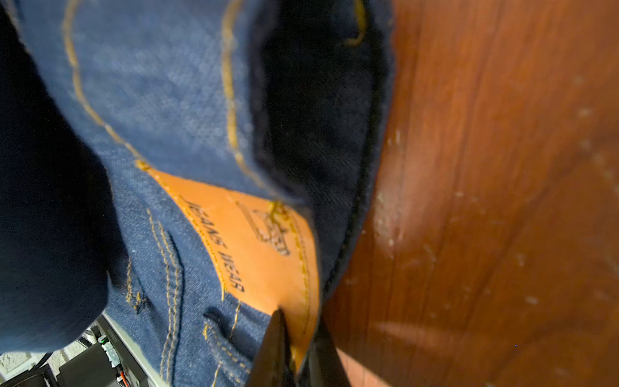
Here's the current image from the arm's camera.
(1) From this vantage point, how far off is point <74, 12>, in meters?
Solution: 0.051 meters
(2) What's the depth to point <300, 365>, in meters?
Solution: 0.082 meters
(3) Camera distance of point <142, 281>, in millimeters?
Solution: 149 millimeters
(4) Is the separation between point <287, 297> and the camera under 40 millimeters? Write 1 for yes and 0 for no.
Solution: 0
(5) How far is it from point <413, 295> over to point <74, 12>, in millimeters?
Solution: 104 millimeters
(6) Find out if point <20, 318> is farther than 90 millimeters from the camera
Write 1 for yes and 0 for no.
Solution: 1
